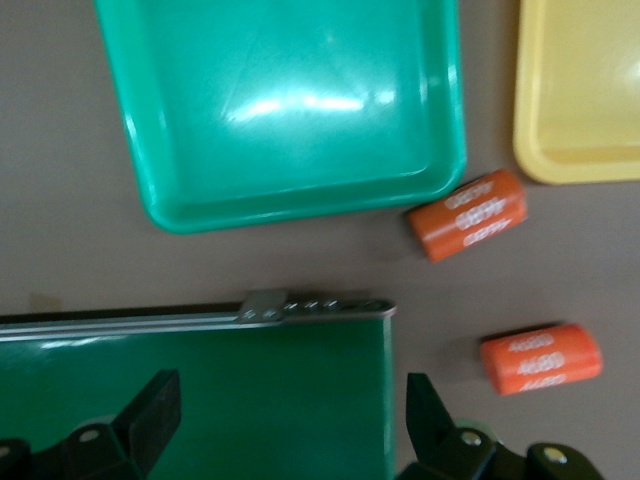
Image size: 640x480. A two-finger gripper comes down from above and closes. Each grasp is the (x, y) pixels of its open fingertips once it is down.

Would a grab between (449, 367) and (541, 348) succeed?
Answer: No

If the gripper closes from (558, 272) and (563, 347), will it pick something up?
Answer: No

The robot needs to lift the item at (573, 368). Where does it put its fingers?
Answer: [[494, 315], [495, 397]]

